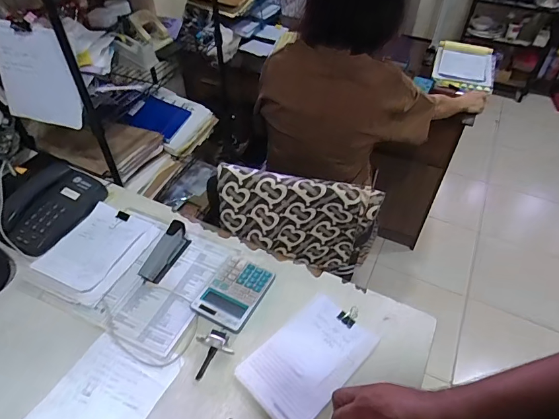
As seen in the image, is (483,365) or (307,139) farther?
(483,365)

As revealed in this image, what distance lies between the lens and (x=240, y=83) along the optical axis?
1592 millimetres

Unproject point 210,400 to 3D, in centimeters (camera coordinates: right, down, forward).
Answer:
(-11.2, 30.8, 62.9)

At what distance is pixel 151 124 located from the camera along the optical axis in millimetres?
1359

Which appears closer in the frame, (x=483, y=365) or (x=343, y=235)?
(x=343, y=235)

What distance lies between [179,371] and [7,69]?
73.0cm

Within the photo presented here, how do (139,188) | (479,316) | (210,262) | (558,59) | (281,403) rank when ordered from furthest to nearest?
1. (558,59)
2. (479,316)
3. (139,188)
4. (210,262)
5. (281,403)

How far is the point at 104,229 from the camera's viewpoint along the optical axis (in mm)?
860

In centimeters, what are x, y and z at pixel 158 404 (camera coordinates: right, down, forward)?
(-19.3, 31.2, 62.3)

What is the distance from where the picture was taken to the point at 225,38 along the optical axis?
60.95 inches

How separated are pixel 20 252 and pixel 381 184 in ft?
4.111

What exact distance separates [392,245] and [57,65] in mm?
1449

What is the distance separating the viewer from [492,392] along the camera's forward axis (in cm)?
40.6

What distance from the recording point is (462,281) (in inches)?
67.31

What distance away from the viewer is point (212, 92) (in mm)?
1671

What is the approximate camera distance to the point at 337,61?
3.012ft

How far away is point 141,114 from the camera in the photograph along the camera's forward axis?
1.336 meters

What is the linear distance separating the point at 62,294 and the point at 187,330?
259 millimetres

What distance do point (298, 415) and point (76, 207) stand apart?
642mm

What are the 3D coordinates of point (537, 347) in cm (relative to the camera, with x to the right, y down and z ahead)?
(103.0, 55.0, 155.4)

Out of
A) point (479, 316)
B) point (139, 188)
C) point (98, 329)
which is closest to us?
point (98, 329)

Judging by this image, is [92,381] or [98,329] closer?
[92,381]

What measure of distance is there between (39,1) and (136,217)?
45.7 cm
